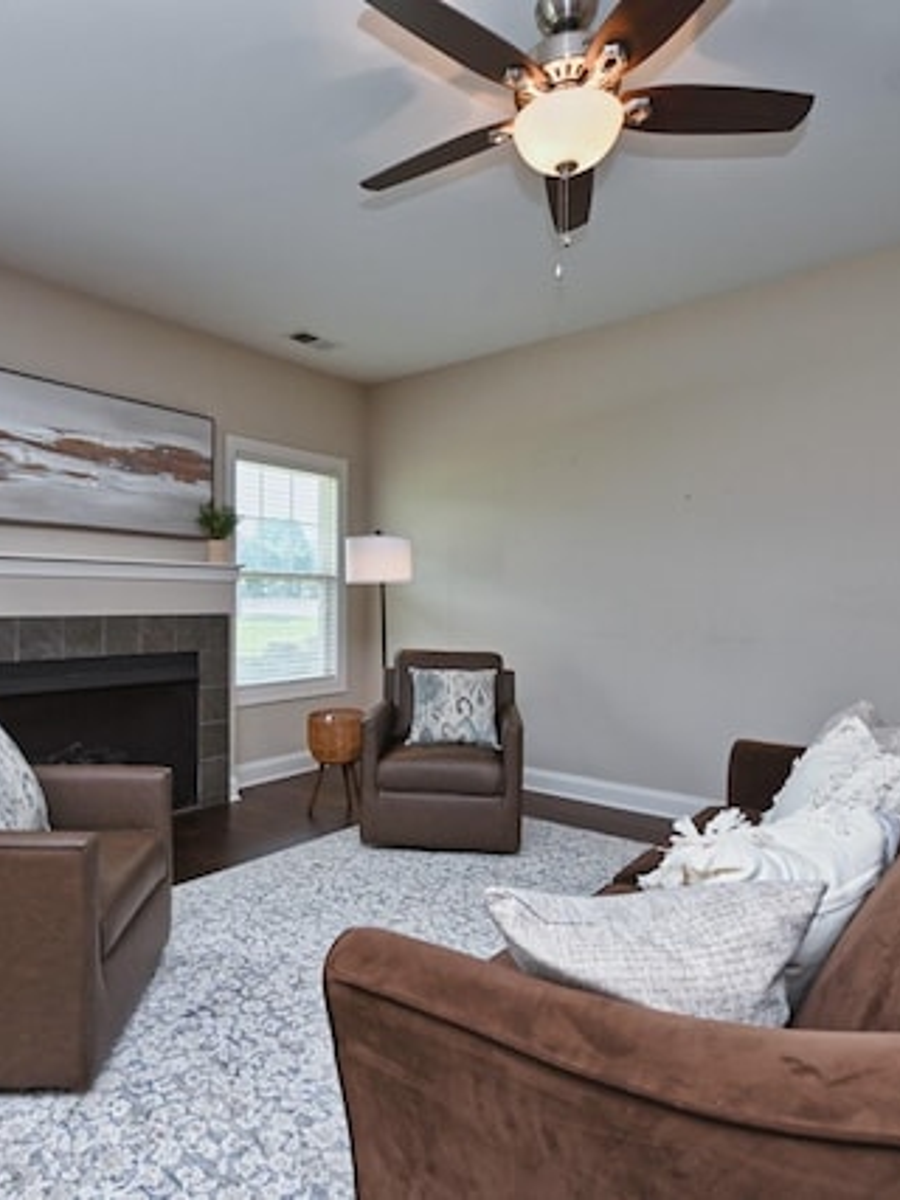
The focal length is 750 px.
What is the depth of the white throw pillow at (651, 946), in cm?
87.1
